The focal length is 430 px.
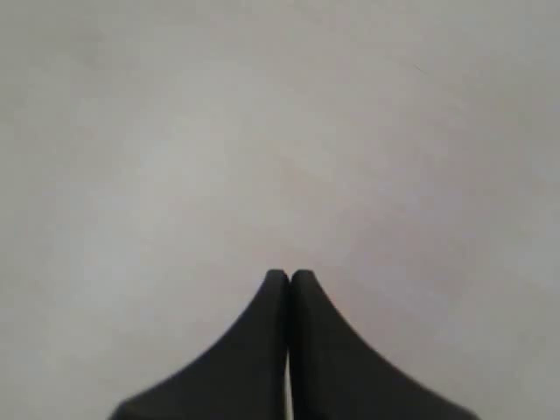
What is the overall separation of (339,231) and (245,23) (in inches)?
5.70

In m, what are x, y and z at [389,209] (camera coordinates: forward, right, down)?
(0.275, 0.070, 0.011)

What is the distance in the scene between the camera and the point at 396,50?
0.909 ft

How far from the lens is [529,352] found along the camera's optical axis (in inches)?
10.76

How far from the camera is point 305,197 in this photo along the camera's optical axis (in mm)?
274

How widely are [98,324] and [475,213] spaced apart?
247 millimetres

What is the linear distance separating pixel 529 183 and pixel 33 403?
0.341m

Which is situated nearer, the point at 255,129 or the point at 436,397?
the point at 436,397

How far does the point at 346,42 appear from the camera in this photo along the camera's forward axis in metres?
0.276

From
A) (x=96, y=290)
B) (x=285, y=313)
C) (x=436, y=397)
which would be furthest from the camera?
(x=96, y=290)

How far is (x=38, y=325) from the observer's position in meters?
0.270

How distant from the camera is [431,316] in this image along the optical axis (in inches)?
10.76

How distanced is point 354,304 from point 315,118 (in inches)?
4.75

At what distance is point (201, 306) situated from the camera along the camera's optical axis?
271mm

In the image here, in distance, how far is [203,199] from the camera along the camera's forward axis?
0.895 feet

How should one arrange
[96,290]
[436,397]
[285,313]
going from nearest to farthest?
[436,397] < [285,313] < [96,290]

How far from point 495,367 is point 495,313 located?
34mm

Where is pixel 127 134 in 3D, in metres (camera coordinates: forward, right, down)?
(0.273, -0.096, -0.036)

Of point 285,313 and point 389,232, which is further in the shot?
point 389,232

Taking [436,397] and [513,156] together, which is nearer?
[436,397]

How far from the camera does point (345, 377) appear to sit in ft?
0.219

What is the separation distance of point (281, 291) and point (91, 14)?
24.8 cm

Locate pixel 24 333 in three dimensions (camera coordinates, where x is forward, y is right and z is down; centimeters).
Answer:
(27.0, -15.8, 8.8)
